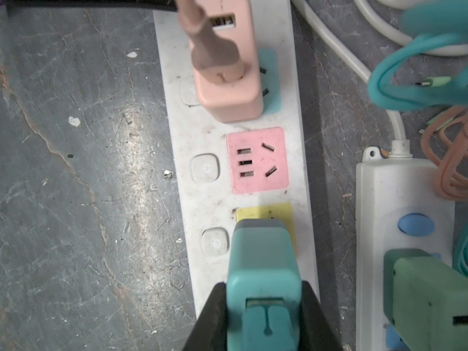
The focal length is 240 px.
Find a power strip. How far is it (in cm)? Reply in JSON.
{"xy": [235, 175], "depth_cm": 14.0}
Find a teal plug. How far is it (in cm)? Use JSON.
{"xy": [263, 278], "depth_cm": 8.0}
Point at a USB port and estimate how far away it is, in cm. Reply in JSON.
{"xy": [221, 22], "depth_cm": 9.4}
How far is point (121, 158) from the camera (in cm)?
16.7
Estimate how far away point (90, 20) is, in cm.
15.9
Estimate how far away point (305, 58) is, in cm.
16.5
